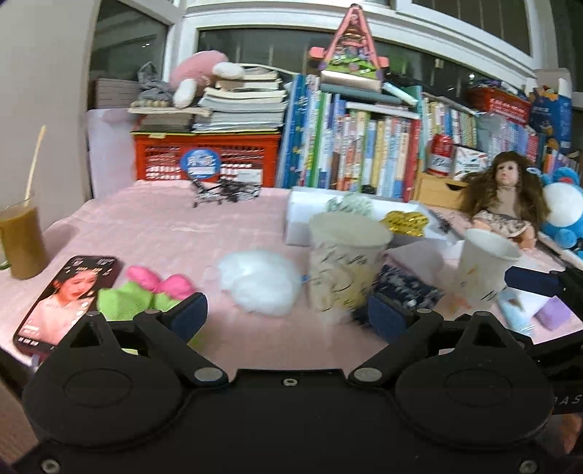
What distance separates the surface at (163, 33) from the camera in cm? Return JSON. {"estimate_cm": 62}
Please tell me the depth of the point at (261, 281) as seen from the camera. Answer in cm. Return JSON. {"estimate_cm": 24}
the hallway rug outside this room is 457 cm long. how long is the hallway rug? the hallway rug is 457 cm long.
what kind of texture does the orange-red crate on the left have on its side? its side has a grid of small openings.
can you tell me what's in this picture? a cluttered pinkish table with paper cups and small soft-looking items on it, a row of books, a doll and stuffed toys behind them, and black gripper parts in the foreground.
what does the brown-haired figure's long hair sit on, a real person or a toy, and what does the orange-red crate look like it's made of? a toy doll, and plastic
